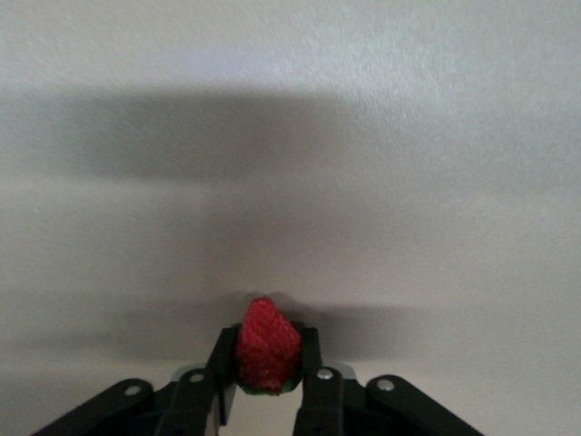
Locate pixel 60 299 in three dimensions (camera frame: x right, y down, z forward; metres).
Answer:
(-0.103, 0.036, 0.155)

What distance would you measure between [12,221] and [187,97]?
0.298ft

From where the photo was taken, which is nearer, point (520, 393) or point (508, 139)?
point (508, 139)

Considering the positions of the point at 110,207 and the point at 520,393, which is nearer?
the point at 110,207

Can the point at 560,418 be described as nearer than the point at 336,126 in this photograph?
No

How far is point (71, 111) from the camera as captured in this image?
5.13 inches

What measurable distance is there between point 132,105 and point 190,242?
5.7cm

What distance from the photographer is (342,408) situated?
9.7 cm

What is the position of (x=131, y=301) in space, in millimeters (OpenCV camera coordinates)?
(-72, 36, 155)

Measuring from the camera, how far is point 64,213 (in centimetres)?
14.2

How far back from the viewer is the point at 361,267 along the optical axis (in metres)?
0.150

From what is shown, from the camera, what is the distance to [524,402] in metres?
0.173

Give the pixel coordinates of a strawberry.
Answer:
(270, 342)

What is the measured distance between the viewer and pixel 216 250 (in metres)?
0.148

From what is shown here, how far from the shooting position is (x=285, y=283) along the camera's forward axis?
15.2 centimetres

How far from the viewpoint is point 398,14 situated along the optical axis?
120 mm
